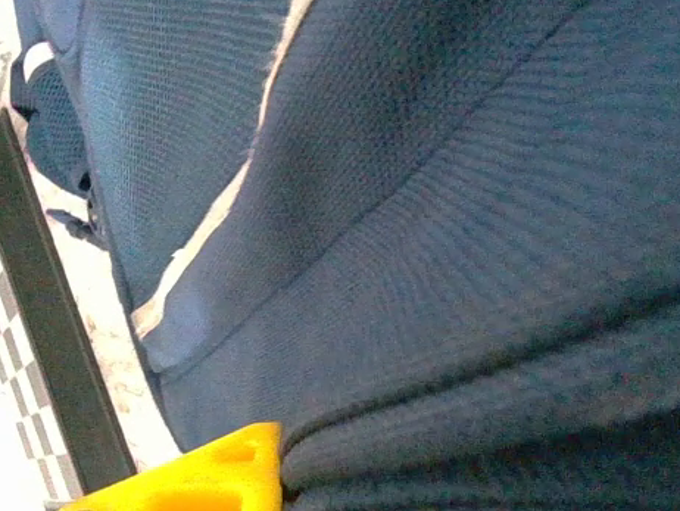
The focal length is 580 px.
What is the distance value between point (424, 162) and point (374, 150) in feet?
0.036

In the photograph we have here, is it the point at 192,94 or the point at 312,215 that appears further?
the point at 192,94

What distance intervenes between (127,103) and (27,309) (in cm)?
35.2

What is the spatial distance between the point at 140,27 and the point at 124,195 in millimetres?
54

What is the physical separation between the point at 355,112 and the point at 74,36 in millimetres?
140

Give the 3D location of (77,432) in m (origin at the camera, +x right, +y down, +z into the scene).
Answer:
(-0.209, 0.140, 0.448)

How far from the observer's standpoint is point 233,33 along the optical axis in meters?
0.130

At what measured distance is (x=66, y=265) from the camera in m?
0.465

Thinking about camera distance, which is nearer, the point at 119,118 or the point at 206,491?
the point at 206,491

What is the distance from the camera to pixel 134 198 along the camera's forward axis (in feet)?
0.587

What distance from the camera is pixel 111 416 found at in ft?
1.513

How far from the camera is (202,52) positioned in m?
0.140

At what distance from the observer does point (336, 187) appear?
11.5 centimetres

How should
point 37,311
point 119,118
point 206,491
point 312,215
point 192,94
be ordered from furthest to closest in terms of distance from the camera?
point 37,311, point 119,118, point 192,94, point 312,215, point 206,491

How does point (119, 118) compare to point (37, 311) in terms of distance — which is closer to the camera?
point (119, 118)

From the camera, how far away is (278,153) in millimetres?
122

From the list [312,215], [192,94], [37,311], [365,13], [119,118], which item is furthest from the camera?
[37,311]

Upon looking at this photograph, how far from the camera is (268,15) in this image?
121 mm

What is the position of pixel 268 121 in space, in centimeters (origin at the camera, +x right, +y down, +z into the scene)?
(-1.6, -2.9, 12.2)

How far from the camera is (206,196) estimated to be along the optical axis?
15.0 cm

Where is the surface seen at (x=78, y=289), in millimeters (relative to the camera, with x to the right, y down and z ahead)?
(-214, 28, 457)

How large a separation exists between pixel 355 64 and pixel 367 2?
0.41 inches
